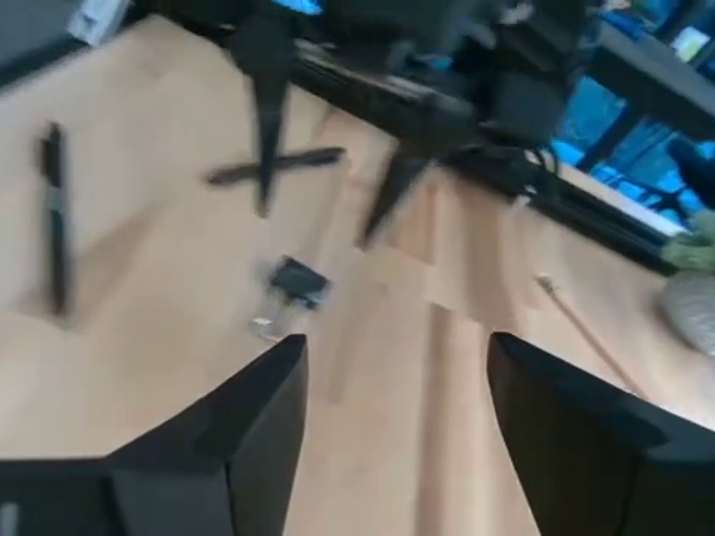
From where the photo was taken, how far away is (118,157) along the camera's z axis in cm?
31.1

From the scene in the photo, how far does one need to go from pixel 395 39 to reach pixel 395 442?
0.20m

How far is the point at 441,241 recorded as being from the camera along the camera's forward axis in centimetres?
41.0

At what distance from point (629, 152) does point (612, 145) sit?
0.65 m

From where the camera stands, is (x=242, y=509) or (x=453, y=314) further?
(x=453, y=314)

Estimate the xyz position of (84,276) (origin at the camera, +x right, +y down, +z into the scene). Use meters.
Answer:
(-0.139, 0.004, 0.244)

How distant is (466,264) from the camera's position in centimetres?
40.3

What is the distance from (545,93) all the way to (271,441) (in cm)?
20.2

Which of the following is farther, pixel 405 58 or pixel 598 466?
pixel 405 58

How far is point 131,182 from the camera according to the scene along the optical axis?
30.1 cm

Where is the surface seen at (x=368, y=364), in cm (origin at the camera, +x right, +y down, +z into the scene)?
(0.7, 5.7, 28.6)

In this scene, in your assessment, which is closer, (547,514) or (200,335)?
(547,514)

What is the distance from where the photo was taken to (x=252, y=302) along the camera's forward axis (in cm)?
27.9

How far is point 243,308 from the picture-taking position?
0.27 meters

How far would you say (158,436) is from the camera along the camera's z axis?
6.1 centimetres

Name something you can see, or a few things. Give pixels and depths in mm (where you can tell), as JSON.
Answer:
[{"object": "black pen", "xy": [276, 164]}, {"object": "tiny dark clip", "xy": [295, 283], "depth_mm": 294}]

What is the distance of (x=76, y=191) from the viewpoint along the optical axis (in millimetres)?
278

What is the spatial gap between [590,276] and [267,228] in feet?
1.10
